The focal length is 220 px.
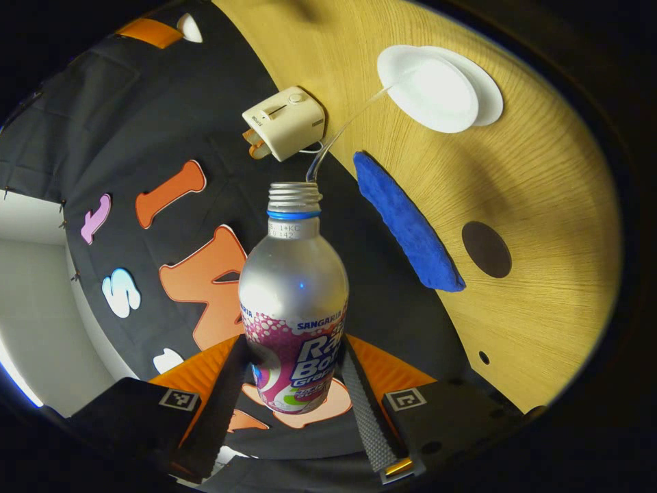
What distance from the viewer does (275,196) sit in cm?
9.9

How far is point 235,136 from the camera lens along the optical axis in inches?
20.36

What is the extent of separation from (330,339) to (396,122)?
0.313 m

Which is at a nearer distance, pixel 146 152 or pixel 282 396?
pixel 282 396

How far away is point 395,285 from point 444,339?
0.265m

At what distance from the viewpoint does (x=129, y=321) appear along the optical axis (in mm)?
581

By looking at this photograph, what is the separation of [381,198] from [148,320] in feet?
3.026

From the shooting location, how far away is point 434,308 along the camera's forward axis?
1.824ft

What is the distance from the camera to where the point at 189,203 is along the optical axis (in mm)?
557

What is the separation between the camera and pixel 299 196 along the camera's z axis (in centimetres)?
9.8

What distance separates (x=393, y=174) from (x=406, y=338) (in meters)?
0.482

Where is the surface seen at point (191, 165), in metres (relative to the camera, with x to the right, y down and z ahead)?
(-0.401, -0.286, 0.523)

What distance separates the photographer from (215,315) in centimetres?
56.0

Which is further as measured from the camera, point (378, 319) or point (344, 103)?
point (378, 319)

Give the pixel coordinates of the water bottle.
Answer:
(293, 301)

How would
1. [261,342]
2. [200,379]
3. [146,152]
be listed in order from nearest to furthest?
[200,379] < [261,342] < [146,152]

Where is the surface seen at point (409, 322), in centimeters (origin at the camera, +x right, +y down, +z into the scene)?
(23.5, 23.6, 55.1)

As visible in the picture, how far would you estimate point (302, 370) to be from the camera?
0.342 feet
